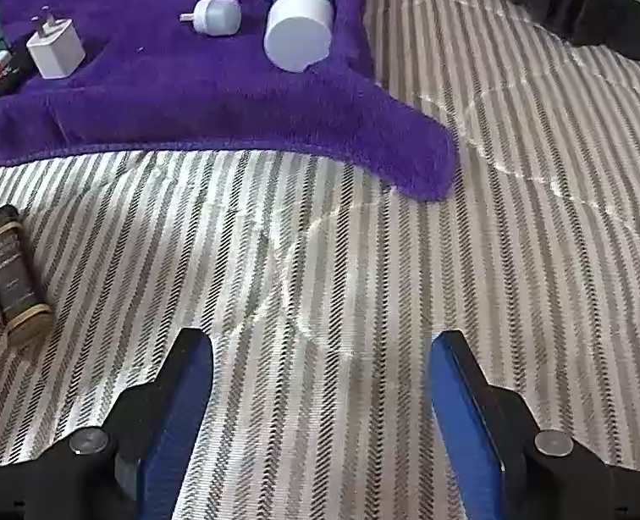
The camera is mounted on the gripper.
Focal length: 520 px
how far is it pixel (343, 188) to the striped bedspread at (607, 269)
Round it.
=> about 0.11 meters
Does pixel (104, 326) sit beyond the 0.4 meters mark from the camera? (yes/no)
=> no
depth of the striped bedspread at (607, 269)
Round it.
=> about 0.18 meters
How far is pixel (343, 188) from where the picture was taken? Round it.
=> about 0.22 meters
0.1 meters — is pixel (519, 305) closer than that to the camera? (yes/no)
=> no
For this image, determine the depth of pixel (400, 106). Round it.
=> about 0.20 meters
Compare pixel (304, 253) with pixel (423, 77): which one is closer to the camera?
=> pixel (304, 253)
